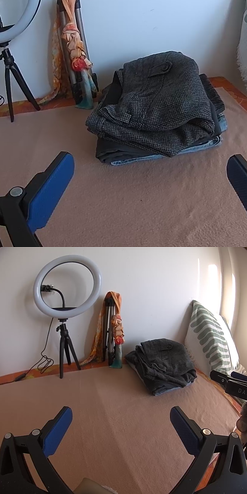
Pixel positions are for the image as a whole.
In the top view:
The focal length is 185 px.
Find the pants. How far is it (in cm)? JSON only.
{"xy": [156, 107], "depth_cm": 31.3}
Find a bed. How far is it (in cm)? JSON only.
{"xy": [147, 215], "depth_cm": 24.0}
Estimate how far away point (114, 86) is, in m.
0.431
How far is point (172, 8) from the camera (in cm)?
49.7
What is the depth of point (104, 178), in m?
0.299
